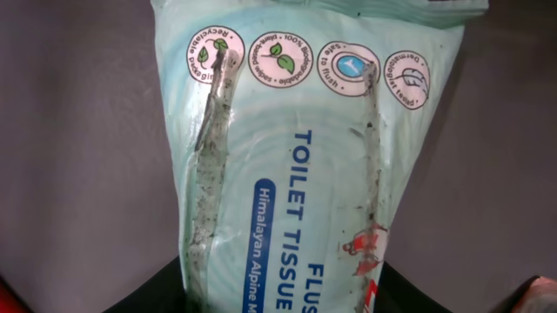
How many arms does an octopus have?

Eight arms

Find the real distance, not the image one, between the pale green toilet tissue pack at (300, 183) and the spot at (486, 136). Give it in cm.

7.0 centimeters

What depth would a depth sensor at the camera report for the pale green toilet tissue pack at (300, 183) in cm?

6.3 centimeters

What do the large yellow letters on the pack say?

They're blue, and they say "TOILET TISSUE".

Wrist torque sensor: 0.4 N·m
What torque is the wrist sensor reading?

The wrist torque sensor reads 0.4 N·m.

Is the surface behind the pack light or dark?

The surface behind the pack is dark.

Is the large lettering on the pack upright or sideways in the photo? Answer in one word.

Sideways

